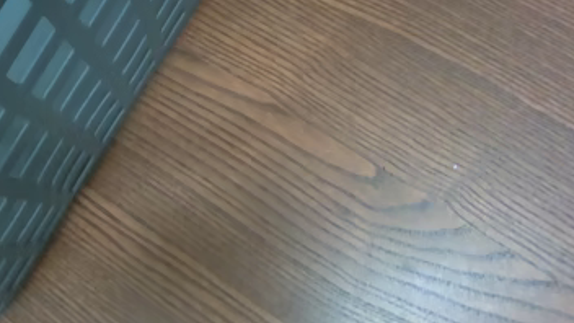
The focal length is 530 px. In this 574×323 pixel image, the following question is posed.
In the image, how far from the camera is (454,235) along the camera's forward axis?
0.375 m

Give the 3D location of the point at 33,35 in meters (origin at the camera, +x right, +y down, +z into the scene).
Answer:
(-0.096, -0.049, 0.194)

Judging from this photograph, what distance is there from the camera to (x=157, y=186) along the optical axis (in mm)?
372

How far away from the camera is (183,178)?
1.226 feet

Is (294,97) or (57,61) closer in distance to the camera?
(57,61)

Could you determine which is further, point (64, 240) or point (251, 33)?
point (251, 33)

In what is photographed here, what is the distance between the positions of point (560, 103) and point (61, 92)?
0.327m

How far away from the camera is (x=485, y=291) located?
0.369 m

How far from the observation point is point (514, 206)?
38.0 centimetres

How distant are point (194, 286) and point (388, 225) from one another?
0.140 meters

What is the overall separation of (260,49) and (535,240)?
0.748 ft

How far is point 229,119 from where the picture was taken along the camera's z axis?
38.3 cm

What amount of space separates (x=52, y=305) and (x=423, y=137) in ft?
0.941

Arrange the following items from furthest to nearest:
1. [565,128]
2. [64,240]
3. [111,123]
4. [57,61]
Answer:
[565,128] > [64,240] > [111,123] > [57,61]

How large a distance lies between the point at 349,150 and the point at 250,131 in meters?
0.071

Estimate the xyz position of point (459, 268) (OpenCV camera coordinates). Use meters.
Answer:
(0.113, 0.072, 0.371)

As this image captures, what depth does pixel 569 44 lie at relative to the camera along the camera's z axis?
1.320 feet

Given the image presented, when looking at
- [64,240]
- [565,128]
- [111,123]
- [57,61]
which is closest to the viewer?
[57,61]

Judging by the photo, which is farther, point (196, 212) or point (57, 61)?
point (196, 212)

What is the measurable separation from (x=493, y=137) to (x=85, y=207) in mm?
288

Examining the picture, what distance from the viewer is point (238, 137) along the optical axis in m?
0.381

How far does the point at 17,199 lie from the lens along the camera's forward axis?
0.250 meters

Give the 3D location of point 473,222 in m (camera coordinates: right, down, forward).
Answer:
(0.123, 0.042, 0.377)
